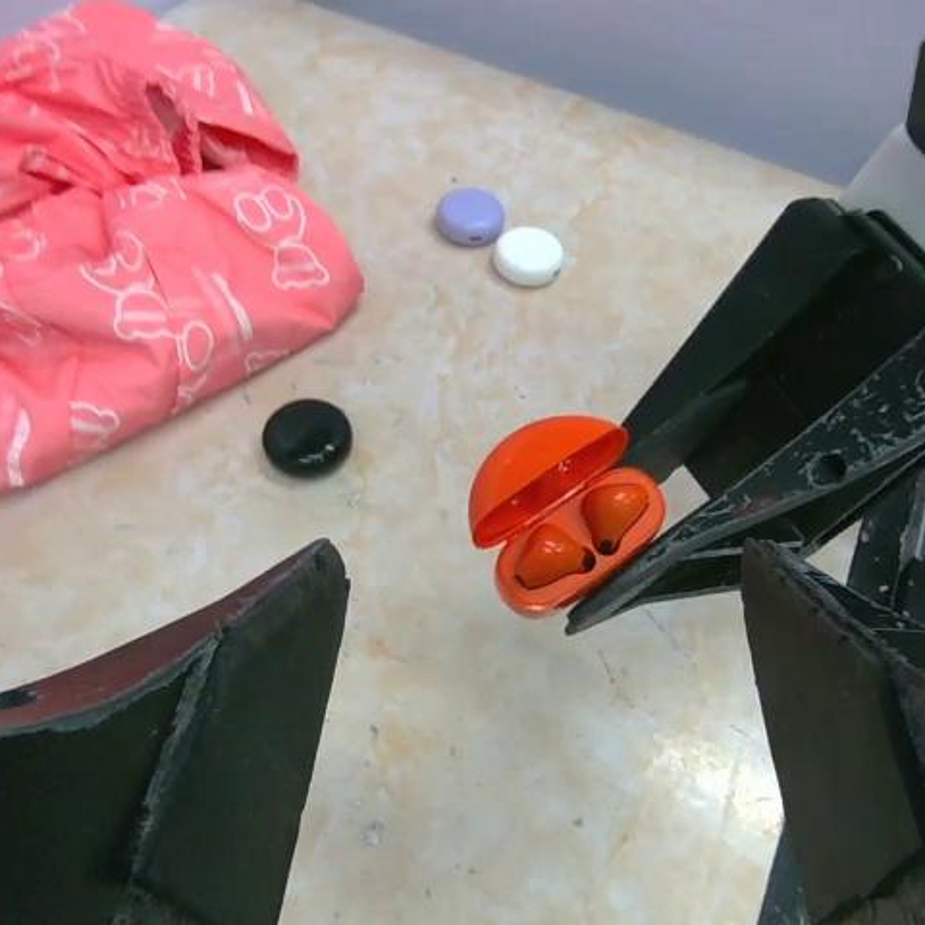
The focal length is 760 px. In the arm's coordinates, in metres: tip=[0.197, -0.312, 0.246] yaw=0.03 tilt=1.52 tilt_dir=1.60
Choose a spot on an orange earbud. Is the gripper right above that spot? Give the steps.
Orange earbud: pixel (554, 557)
Spot straight below the gripper: (513, 819)
Error right in the picture ~ 0.004 m
Error up in the picture ~ 0.016 m
Picture right, in the arm's axes = (cos(yaw), sin(yaw)) = (cos(0.03), sin(0.03)) = (1.000, 0.030)
Picture up, in the arm's axes = (-sin(yaw), cos(yaw)) = (-0.030, 1.000)
Move = error right * picture right + error up * picture up = 0.004 * (1.000, 0.030) + 0.016 * (-0.030, 1.000) = (0.004, 0.016) m
Target = tip + move = (0.197, -0.312) + (0.004, 0.016) = (0.201, -0.296) m
Distance to move = sqrt(0.004**2 + 0.016**2) = 0.016 m
Lined up (within 0.02 m)? 0.016 < 0.02, so yes
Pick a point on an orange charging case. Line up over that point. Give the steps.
Orange charging case: pixel (536, 480)
Spot straight below the gripper: (513, 819)
Error right in the picture ~ -0.001 m
Error up in the picture ~ 0.030 m
Picture right, in the arm's axes = (cos(yaw), sin(yaw)) = (cos(0.03), sin(0.03)) = (1.000, 0.030)
Picture up, in the arm's axes = (-sin(yaw), cos(yaw)) = (-0.030, 1.000)
Move = error right * picture right + error up * picture up = -0.001 * (1.000, 0.030) + 0.030 * (-0.030, 1.000) = (-0.002, 0.030) m
Target = tip + move = (0.197, -0.312) + (-0.002, 0.030) = (0.195, -0.282) m
Distance to move = sqrt((-0.002)**2 + 0.030**2) = 0.030 m
Lined up before the move (within 0.02 m)? 0.030 >= 0.02, so no
